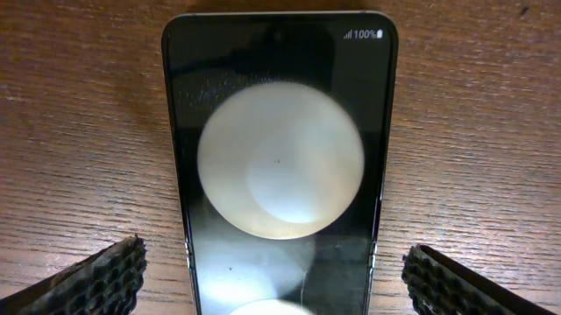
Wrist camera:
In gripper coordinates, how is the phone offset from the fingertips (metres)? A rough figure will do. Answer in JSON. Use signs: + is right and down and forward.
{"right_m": 0.00, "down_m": -0.03, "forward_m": 0.01}

